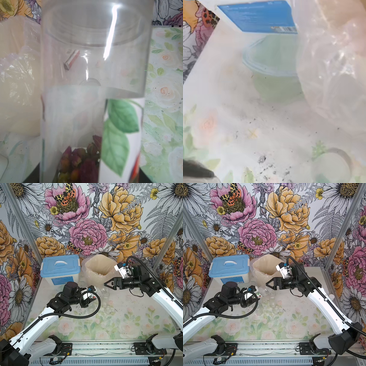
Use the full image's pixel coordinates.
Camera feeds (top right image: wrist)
estimated depth of point (222, 139) - 0.540 m
measured depth of point (324, 127) - 0.447 m
point (328, 52) camera depth - 0.175 m
closest to lens, point (271, 86) or point (345, 21) - point (345, 21)
deeper of point (213, 85) and point (323, 156) - point (213, 85)
estimated 3D distance, point (213, 85) to point (324, 127) - 0.302 m
